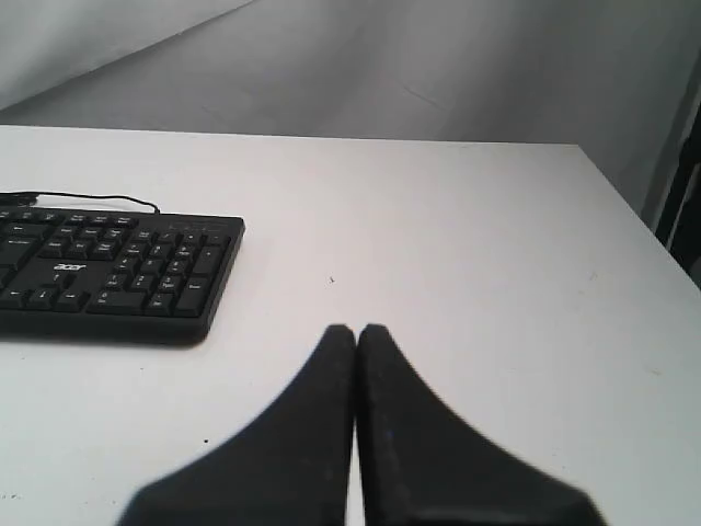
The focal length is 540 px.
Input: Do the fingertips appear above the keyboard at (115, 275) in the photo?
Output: no
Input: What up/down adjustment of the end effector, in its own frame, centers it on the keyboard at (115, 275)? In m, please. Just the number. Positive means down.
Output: 0.078
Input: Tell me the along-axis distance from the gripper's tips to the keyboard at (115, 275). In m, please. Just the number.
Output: 0.241
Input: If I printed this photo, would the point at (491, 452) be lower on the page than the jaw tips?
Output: yes
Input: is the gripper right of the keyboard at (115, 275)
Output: yes
